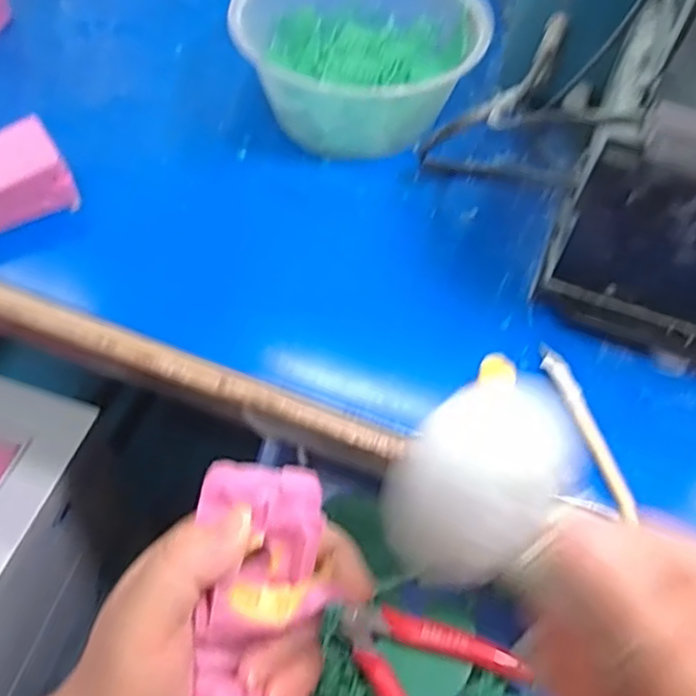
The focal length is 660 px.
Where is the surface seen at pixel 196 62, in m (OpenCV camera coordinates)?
(-0.117, -0.224, 0.493)

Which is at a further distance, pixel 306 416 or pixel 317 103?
pixel 317 103

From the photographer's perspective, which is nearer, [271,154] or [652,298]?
[652,298]

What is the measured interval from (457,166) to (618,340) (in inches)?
6.23

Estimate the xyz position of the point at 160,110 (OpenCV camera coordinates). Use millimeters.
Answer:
(-135, -175, 464)

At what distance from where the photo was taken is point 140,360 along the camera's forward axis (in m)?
0.359

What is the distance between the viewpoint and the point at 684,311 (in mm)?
356

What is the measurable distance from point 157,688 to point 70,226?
27.5 centimetres

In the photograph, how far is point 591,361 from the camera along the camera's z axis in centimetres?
36.2

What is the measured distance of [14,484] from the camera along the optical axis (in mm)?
479

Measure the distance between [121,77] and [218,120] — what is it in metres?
0.092

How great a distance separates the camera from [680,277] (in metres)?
0.333

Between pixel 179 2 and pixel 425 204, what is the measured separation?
0.296m

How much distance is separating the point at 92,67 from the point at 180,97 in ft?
0.256

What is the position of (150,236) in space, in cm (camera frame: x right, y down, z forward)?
(-12.7, -7.4, 42.3)

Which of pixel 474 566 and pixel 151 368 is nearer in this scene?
pixel 474 566

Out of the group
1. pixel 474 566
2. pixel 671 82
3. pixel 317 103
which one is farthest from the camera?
pixel 317 103

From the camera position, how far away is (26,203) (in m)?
0.390

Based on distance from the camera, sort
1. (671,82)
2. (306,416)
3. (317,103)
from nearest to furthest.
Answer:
(671,82), (306,416), (317,103)

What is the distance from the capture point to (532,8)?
1.340 feet

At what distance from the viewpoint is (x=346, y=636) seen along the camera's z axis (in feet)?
1.372

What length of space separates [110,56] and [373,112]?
0.226 meters

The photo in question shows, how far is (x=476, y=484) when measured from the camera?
0.216 metres
